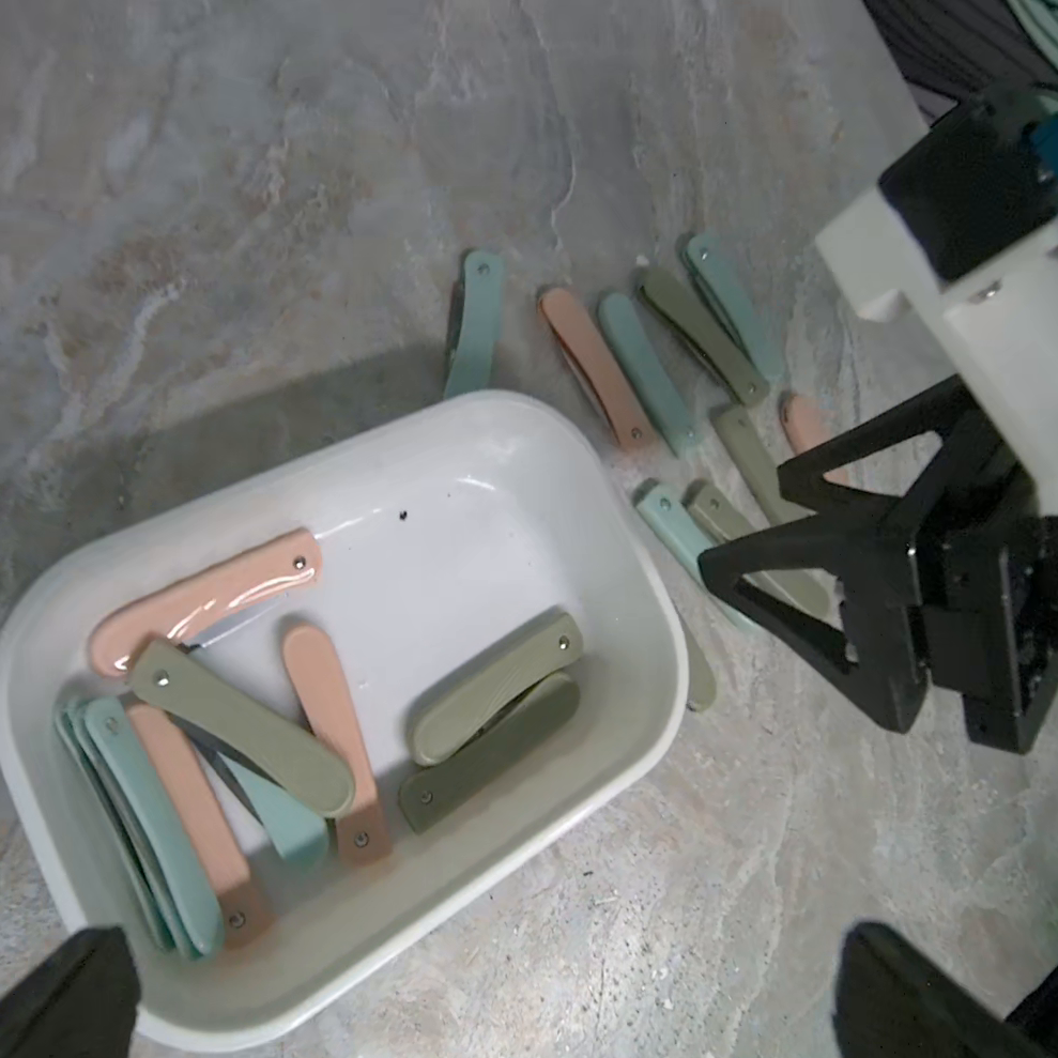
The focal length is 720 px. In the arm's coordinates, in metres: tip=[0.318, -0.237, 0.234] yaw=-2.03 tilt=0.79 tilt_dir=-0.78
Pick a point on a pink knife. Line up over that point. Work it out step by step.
Pink knife: pixel (210, 608)
Spot straight below the gripper: (314, 828)
Offset right in the image: about -0.048 m
Offset up in the image: about 0.082 m
Image right, in the arm's axes = (cos(yaw), sin(yaw)) = (cos(-2.03), sin(-2.03)) = (-0.443, -0.896)
Image up, in the arm's axes = (-sin(yaw), cos(yaw)) = (0.896, -0.443)
Move = offset right * image right + offset up * image up = -0.048 * (-0.443, -0.896) + 0.082 * (0.896, -0.443) = (0.095, 0.007) m
Goal = tip + move = (0.318, -0.237) + (0.095, 0.007) = (0.413, -0.230) m
Distance to move = sqrt(0.095^2 + 0.007^2) = 0.095 m
Already lined up (within 0.02 m)? 0.095 >= 0.02, so no
